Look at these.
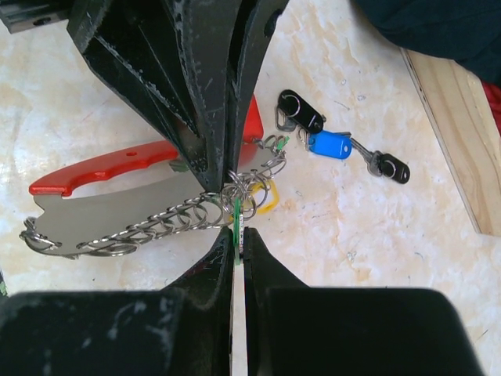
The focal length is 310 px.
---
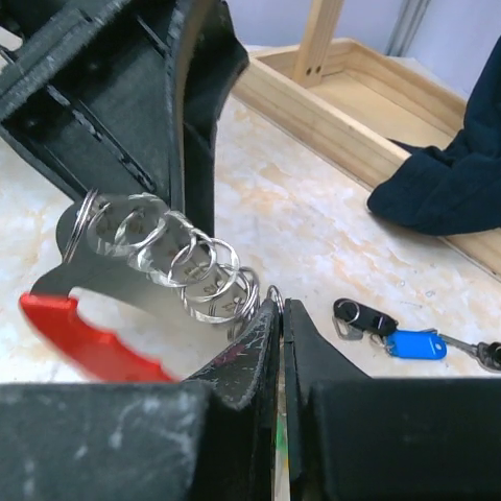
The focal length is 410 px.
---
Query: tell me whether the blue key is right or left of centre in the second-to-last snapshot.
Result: Right.
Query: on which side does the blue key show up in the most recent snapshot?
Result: Right.
